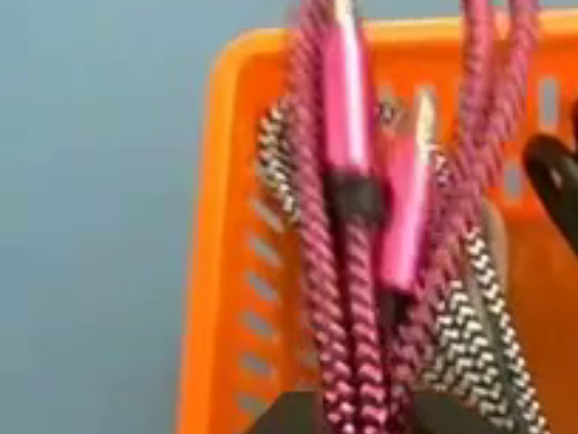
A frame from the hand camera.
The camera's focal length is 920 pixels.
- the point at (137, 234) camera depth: 0.218 meters
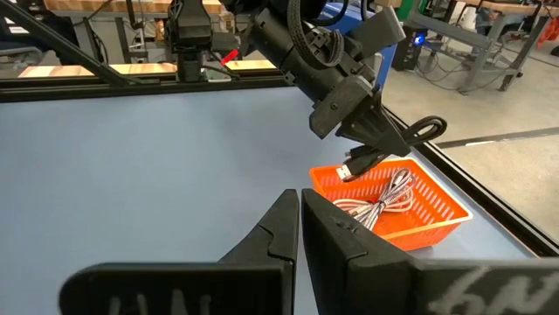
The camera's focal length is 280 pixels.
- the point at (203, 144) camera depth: 0.463 meters
